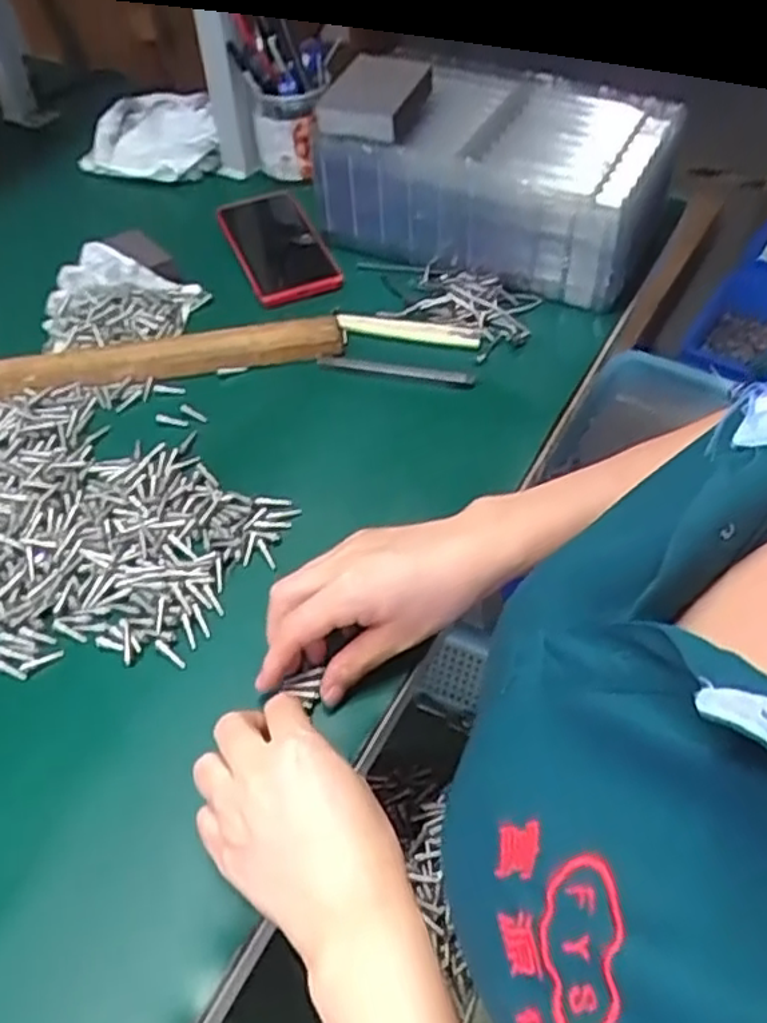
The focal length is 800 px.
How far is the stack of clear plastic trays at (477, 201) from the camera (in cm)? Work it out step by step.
Edges: (315, 136), (660, 215)
True size: about 30.4 cm
Size in the image = sqrt((660 - 315)^2 + (215 - 136)^2) = 354 px
Distance from the camera = focal length * true size / size in the image = 800 * 30.4 / 354 = 68.7 cm
